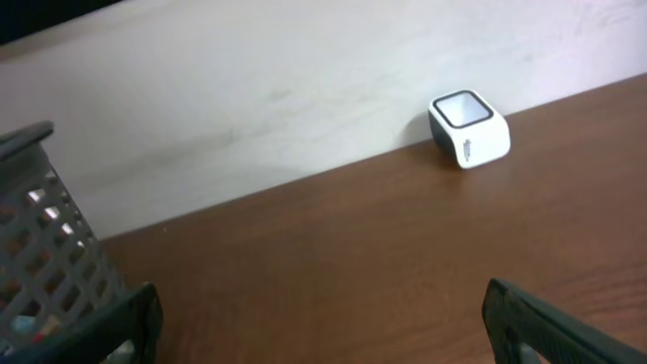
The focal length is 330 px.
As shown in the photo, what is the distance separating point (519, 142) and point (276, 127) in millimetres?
431

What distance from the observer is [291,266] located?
466 millimetres

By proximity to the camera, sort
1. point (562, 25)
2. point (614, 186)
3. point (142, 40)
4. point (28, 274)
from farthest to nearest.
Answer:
point (562, 25) → point (142, 40) → point (614, 186) → point (28, 274)

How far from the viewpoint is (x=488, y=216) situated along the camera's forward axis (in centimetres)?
43.4

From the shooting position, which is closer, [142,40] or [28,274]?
[28,274]

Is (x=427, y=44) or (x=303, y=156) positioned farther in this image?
(x=303, y=156)

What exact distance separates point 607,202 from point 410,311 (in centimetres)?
28.0

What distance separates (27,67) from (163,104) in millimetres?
216

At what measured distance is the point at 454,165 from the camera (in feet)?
1.825

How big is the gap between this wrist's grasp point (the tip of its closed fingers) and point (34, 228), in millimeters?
312

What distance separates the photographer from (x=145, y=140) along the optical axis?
61.2cm

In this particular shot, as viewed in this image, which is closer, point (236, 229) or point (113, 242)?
point (236, 229)

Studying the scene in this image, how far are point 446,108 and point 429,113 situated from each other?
3.1 cm

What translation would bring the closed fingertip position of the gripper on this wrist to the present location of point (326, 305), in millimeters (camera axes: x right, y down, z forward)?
(3, 113, 296)

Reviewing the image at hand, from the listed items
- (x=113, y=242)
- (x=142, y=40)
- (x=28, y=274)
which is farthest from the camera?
(x=113, y=242)

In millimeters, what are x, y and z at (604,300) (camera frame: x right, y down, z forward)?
(260, 110, 303)

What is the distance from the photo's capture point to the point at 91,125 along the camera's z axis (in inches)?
23.30

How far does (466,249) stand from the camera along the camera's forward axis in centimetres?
40.1

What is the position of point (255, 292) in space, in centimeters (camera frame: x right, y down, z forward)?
(-9.4, 14.8, 44.3)

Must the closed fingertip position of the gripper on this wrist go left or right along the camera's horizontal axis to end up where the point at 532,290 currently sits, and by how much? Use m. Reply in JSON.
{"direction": "right", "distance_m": 0.212}

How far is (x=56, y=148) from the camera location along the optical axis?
607 millimetres

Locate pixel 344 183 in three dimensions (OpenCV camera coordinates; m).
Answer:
(0.036, 0.001, 0.613)

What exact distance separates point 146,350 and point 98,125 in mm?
638

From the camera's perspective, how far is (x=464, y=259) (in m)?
0.389

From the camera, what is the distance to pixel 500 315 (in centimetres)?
8.3

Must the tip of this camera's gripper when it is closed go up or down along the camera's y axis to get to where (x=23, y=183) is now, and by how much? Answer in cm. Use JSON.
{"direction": "up", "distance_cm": 3.3}

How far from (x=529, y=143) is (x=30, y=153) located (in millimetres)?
662
